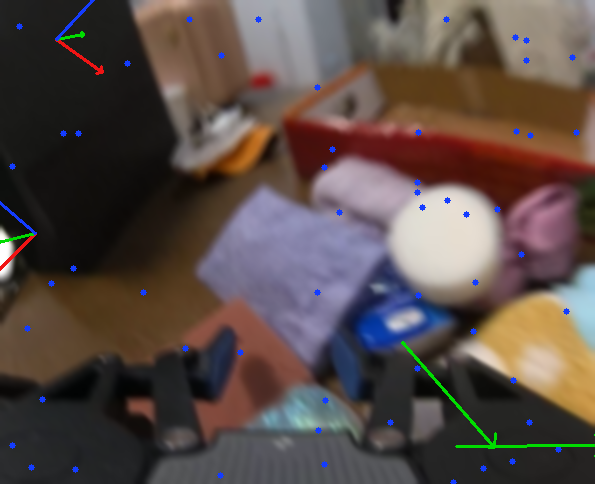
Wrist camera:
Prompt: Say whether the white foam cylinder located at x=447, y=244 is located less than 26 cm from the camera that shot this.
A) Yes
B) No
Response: A) Yes

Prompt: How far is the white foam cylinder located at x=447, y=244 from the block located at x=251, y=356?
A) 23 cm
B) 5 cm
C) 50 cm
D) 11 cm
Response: D) 11 cm

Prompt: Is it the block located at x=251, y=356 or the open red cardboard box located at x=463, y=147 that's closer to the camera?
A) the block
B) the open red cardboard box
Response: A) the block

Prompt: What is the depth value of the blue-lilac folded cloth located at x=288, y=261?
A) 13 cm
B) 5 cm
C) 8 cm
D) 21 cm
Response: D) 21 cm

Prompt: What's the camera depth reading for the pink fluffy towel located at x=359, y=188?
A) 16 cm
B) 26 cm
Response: B) 26 cm

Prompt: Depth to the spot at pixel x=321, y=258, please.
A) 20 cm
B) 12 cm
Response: A) 20 cm

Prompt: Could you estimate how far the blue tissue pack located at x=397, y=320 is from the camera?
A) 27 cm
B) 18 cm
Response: B) 18 cm

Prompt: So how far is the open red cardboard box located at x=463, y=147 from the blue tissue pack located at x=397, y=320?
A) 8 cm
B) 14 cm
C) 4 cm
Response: B) 14 cm

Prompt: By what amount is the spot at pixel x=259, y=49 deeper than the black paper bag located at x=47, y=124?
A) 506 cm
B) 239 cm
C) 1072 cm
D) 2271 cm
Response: B) 239 cm

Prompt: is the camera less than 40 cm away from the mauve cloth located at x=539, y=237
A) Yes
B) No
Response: A) Yes

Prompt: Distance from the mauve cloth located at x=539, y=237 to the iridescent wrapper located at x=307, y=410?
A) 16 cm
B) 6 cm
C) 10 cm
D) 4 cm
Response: A) 16 cm

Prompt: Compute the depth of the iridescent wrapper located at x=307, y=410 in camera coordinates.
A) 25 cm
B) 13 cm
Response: B) 13 cm

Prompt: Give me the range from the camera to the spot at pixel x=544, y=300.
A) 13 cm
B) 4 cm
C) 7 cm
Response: A) 13 cm

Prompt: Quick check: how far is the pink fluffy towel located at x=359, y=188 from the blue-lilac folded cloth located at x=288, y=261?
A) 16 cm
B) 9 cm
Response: B) 9 cm

